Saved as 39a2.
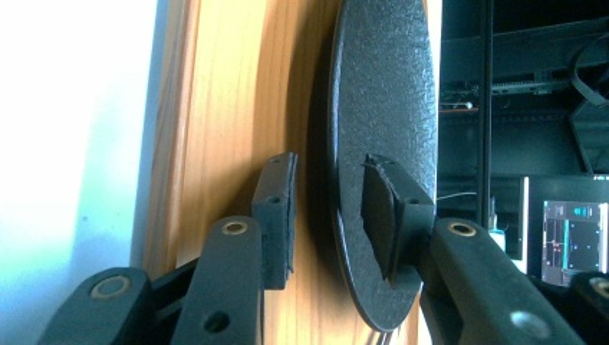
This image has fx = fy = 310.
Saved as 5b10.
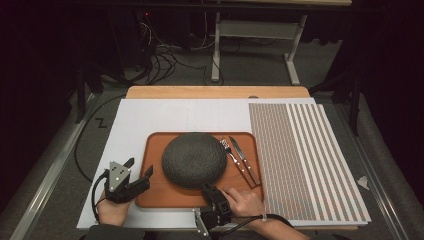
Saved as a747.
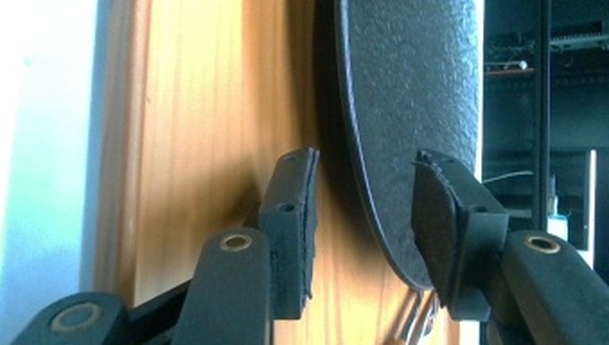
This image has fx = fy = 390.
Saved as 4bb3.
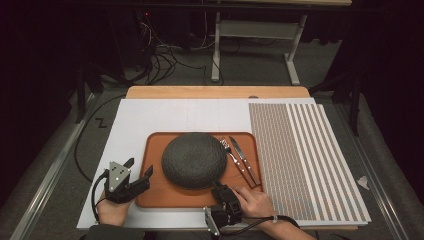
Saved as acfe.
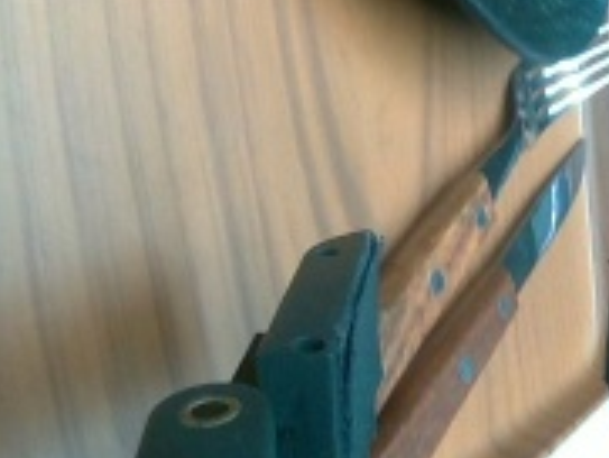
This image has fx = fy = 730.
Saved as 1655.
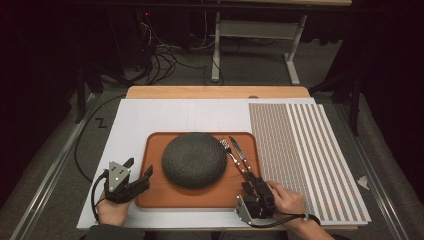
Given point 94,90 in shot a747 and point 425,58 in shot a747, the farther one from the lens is point 425,58 in shot a747.
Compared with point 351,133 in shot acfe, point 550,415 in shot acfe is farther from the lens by 63 millimetres.
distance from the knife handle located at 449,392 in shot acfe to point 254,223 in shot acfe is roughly 58 millimetres
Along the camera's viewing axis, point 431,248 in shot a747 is 90 millimetres out.
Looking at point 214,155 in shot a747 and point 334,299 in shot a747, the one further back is point 334,299 in shot a747.
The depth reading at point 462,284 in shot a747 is 77 millimetres.
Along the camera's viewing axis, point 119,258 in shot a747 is 76 millimetres out.
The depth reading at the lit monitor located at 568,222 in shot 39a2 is 1355 millimetres.
